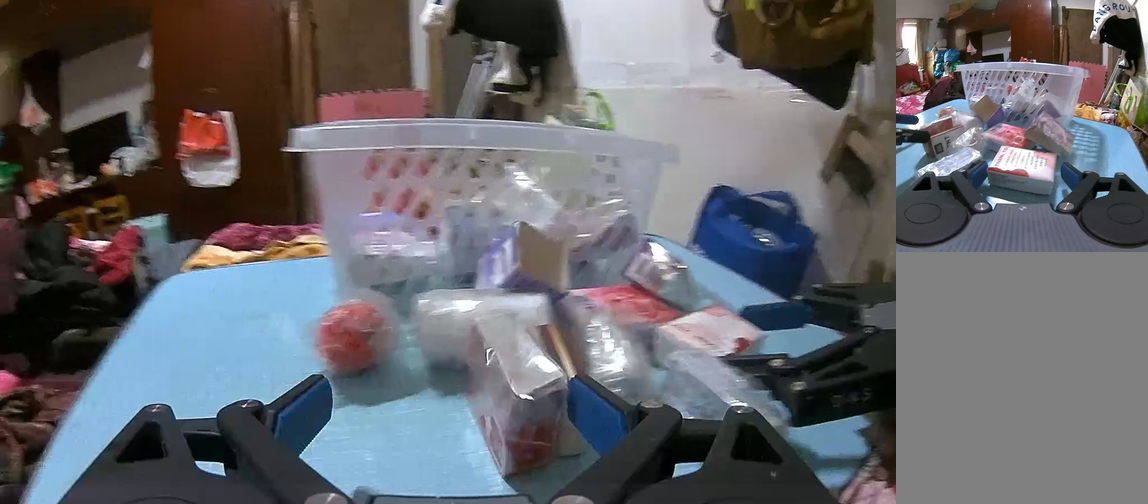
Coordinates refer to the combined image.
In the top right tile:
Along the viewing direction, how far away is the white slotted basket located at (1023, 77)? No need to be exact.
I'd say 0.22 metres.

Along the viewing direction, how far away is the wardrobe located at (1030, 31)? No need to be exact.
I'd say 2.13 metres.

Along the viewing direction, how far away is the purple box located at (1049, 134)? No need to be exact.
I'd say 0.19 metres.

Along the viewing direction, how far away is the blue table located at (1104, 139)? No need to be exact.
I'd say 0.26 metres.

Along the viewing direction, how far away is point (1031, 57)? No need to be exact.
I'd say 2.32 metres.

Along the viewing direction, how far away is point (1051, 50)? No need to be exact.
I'd say 2.14 metres.

